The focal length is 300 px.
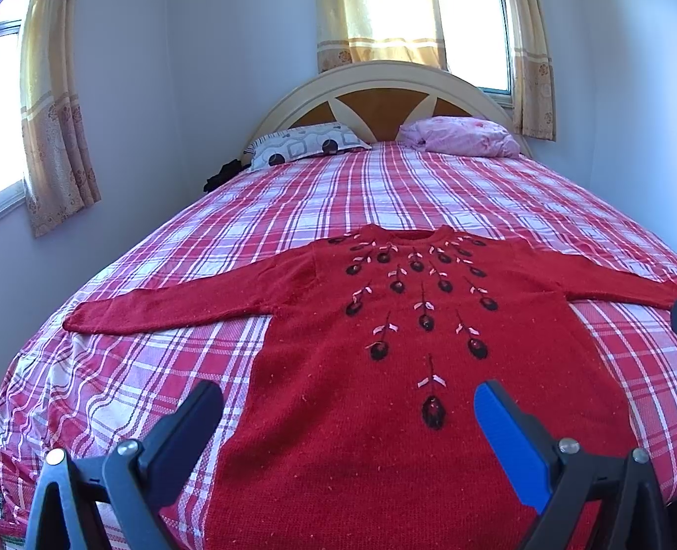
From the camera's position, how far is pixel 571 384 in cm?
20.3

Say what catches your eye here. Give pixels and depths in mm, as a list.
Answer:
- red-and-white checked bedspread (405,187): 811 mm
- cream arched headboard (380,84): 1551 mm
- flat red knitted sweater (395,403): 231 mm
- grey patterned pillow (306,145): 1383 mm

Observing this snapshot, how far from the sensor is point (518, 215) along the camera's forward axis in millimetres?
590

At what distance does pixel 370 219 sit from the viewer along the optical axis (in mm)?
598

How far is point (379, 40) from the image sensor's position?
4.734ft

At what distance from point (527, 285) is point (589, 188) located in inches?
87.65

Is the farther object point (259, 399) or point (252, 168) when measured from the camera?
point (252, 168)

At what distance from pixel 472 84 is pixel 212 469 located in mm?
2058

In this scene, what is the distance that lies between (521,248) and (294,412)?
0.44 m

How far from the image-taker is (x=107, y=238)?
122.7 centimetres

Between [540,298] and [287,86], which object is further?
[287,86]

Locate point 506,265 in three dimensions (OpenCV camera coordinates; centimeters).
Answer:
(24.9, -1.7, 40.0)

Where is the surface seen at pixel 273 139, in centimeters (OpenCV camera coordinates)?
(-33.1, -69.7, 140.9)

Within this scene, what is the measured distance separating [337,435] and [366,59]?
1.97 m

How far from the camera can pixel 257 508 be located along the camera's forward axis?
0.525ft

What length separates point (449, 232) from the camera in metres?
0.51

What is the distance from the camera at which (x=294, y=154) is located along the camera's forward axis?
137.3cm

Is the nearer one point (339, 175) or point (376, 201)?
point (376, 201)
